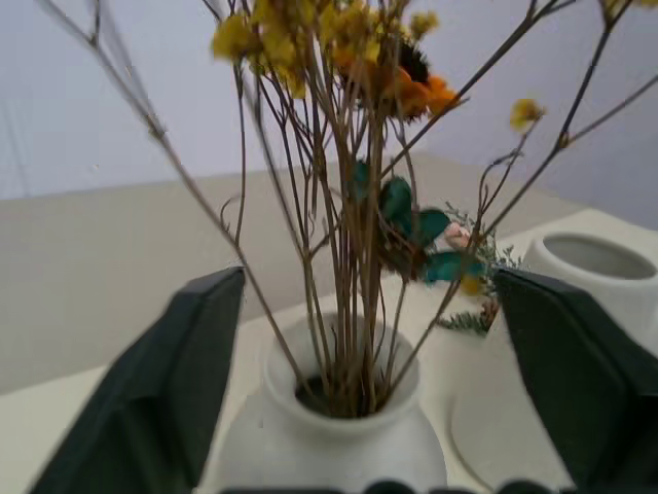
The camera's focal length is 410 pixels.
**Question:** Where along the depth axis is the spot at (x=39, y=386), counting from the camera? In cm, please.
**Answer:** Roughly 27.7 cm from the viewpoint.

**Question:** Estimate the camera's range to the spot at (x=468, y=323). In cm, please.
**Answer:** I'd say 36.2 cm.

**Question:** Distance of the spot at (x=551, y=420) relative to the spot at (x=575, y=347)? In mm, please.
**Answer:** Roughly 18 mm in a straight line.

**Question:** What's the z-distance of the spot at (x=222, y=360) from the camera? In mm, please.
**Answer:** Maybe 86 mm.

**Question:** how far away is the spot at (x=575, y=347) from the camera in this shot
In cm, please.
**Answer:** Estimated at 7.2 cm.

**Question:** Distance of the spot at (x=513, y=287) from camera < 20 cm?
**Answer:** Yes

